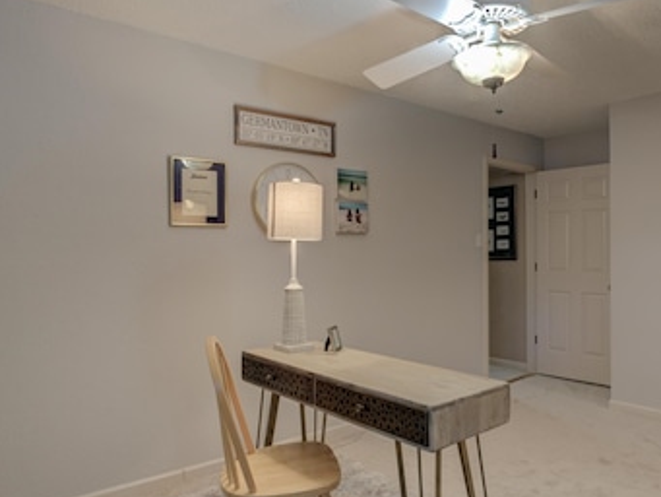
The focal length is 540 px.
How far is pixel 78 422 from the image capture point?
261 cm

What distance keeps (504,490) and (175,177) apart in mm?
2270

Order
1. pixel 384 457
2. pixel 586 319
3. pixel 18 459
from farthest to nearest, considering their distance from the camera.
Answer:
pixel 586 319 > pixel 384 457 > pixel 18 459

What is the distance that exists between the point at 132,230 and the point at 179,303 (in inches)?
17.1

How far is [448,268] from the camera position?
4066mm

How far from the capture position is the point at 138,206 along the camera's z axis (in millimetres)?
2760

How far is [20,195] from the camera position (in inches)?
98.3

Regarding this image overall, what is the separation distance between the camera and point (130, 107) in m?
2.75

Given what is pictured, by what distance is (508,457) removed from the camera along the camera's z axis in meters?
2.95

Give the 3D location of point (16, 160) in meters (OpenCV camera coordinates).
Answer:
(-1.32, -0.38, 2.49)

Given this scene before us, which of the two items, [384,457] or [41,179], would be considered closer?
[41,179]

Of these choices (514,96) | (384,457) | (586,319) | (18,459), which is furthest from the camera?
(586,319)

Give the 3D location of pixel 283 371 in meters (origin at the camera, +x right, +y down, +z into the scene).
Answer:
(-0.17, 0.48, 2.13)

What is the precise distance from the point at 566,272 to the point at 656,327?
1.19 m

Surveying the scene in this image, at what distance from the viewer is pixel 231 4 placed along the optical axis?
8.00ft

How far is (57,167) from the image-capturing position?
8.46ft

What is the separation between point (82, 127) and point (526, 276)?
156 inches

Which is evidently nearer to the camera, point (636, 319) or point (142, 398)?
point (142, 398)

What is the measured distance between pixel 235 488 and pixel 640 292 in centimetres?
316

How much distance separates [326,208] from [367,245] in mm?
399

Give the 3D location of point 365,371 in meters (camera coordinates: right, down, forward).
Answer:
(0.13, 0.44, 1.91)

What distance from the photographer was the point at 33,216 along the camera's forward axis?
2525 mm
